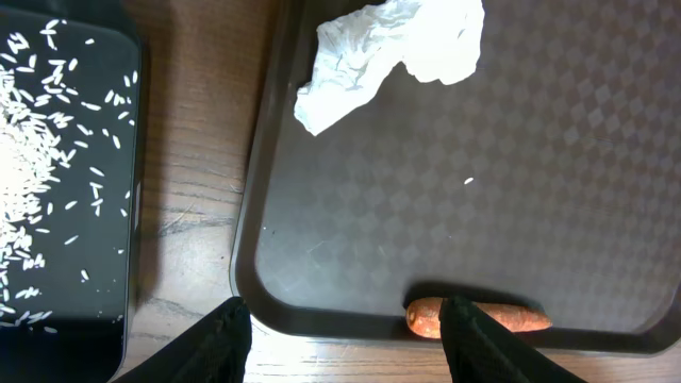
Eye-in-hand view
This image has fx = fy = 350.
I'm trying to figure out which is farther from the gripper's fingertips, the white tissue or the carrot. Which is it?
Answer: the carrot
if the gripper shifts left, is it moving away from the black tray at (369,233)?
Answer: yes
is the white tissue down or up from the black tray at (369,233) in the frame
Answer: up
